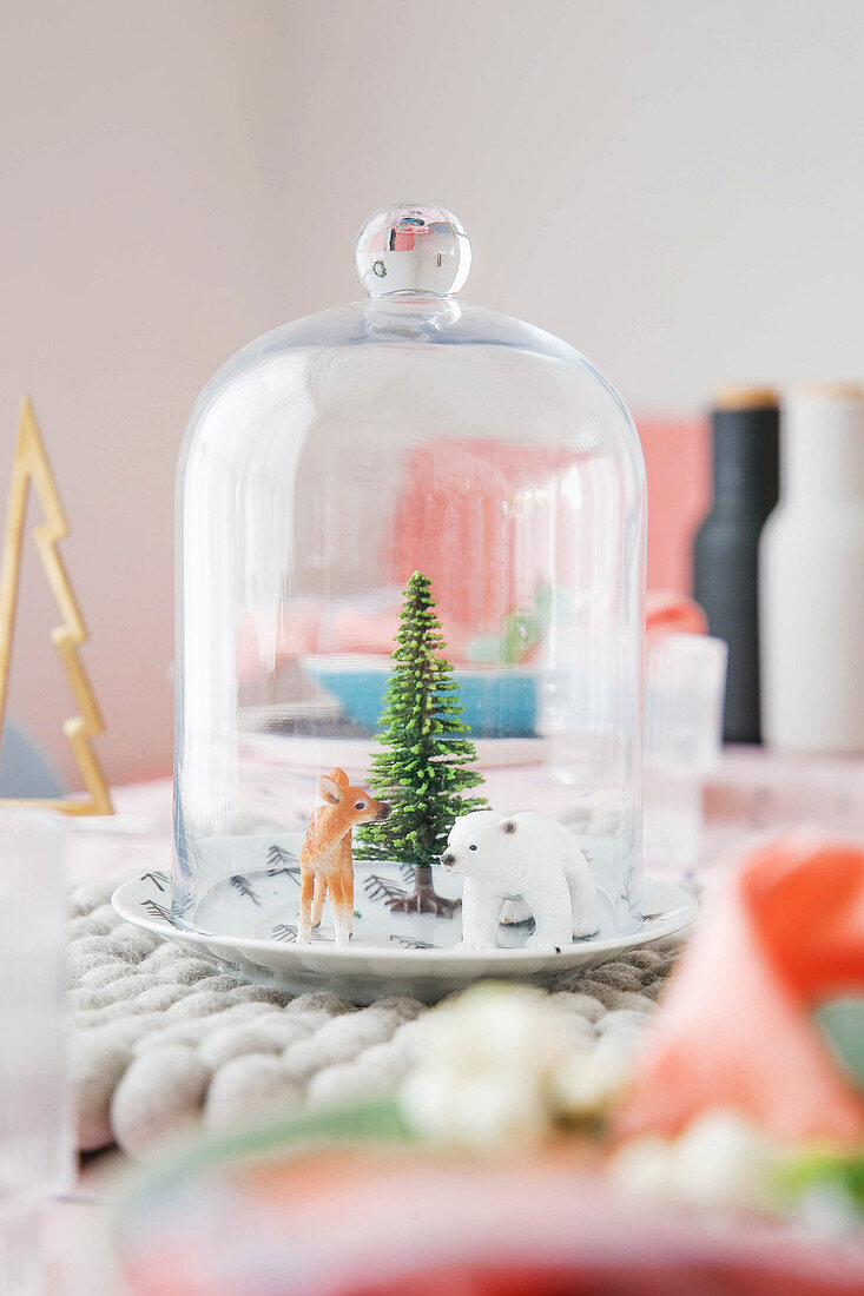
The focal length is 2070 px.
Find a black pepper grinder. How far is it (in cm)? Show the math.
Position in the image: (737, 543)
Opposite edges: (732, 740), (743, 390)
Size in pixels = √((743 - 732)² + (740 - 390)²) = 350 px
Real size ≈ 23.1 cm
Depth = focal length × real size / size in pixels = 2070 × 23.1 / 350 = 136.6 cm
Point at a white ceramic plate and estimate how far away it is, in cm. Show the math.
Position in the image: (391, 960)
Opposite edges: (117, 908), (683, 930)
Size in pixels = √((683 - 117)² + (930 - 908)²) = 566 px
Real size ≈ 14.3 cm
Depth = focal length × real size / size in pixels = 2070 × 14.3 / 566 = 52.3 cm
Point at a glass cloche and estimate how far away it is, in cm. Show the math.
Position in the image: (411, 625)
Opposite edges: (407, 946), (411, 210)
Size in pixels = √((411 - 407)² + (946 - 210)²) = 736 px
Real size ≈ 21.2 cm
Depth = focal length × real size / size in pixels = 2070 × 21.2 / 736 = 59.6 cm
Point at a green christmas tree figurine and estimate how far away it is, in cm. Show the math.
Position in the image: (421, 755)
Opposite edges: (417, 911), (421, 572)
Size in pixels = √((421 - 417)² + (911 - 572)²) = 339 px
Real size ≈ 9.4 cm
Depth = focal length × real size / size in pixels = 2070 × 9.4 / 339 = 57.4 cm
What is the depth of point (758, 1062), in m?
0.376
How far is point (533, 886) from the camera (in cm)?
54.1
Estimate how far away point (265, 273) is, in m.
1.506
